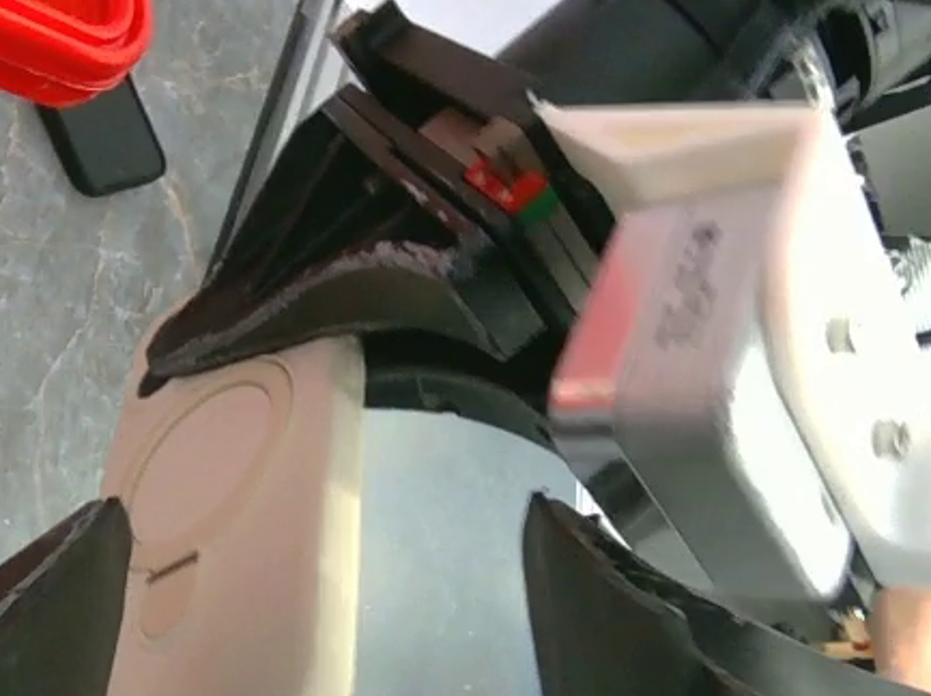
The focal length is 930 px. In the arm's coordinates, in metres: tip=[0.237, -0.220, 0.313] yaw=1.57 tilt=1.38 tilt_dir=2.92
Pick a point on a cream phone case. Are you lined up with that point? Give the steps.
Cream phone case: at (231, 475)
Spot straight below the gripper: (326, 517)
Offset right in the image ≈ 0.016 m, after correcting for the viewing angle (in raw pixels, the point is left of the landing spot)
Offset up in the image ≈ 0.020 m
Image right, in the arm's axes = (cos(yaw), sin(yaw)) = (cos(1.57), sin(1.57)) = (0.001, 1.000)
Image up, in the arm's axes = (-sin(yaw), cos(yaw)) = (-1.000, 0.001)
Move = offset right × image right + offset up × image up = 0.016 × (0.001, 1.000) + 0.020 × (-1.000, 0.001) = (-0.020, 0.016) m
Goal = tip + move = (0.237, -0.220) + (-0.020, 0.016) = (0.217, -0.204) m
Length of the move = √((-0.020)² + 0.016²) = 0.026 m
Lined up (within 0.02 m)? 0.026 ≥ 0.02, so no
